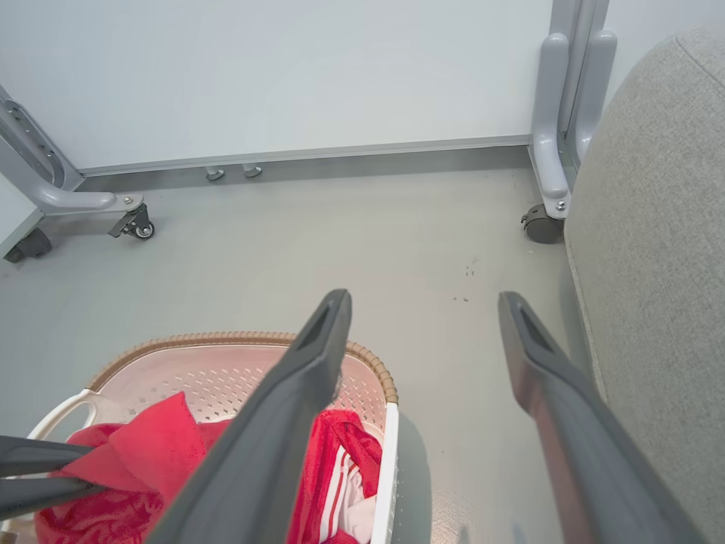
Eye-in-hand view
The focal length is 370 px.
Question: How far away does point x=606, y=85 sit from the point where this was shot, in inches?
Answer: Around 20.3 in.

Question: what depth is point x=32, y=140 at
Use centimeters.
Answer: Close to 76.6 cm.

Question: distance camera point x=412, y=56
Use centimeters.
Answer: 55.5 cm.

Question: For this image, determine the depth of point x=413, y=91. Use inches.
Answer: Roughly 23.4 in.

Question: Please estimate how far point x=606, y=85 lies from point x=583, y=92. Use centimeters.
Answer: Close to 3.3 cm.

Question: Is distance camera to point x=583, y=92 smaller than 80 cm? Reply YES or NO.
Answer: YES

